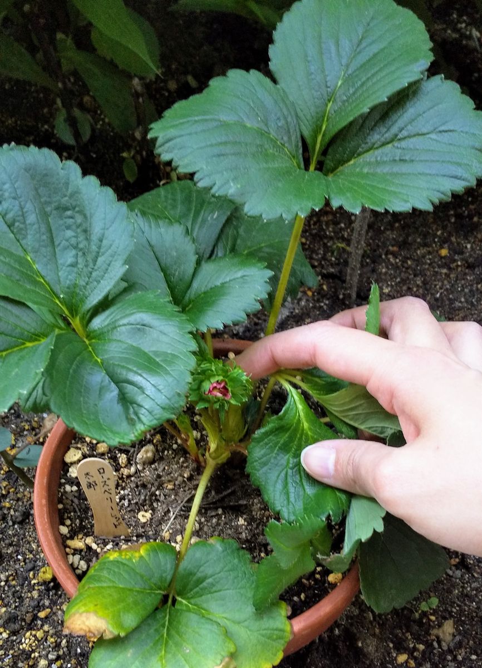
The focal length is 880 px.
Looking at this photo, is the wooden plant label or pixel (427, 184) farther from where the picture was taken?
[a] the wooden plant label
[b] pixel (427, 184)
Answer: [a] the wooden plant label
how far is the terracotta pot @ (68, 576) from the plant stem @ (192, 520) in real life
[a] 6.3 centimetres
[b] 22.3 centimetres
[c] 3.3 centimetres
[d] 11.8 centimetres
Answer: [a] 6.3 centimetres
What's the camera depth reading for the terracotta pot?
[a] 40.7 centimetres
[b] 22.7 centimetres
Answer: [a] 40.7 centimetres
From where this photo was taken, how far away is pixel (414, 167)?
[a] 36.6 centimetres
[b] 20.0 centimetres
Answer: [a] 36.6 centimetres
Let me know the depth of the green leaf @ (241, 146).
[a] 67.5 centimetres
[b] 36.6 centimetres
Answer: [b] 36.6 centimetres
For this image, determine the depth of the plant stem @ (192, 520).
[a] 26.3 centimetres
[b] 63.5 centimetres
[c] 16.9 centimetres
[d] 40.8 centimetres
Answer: [d] 40.8 centimetres
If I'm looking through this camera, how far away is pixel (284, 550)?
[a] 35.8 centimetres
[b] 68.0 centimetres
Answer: [a] 35.8 centimetres
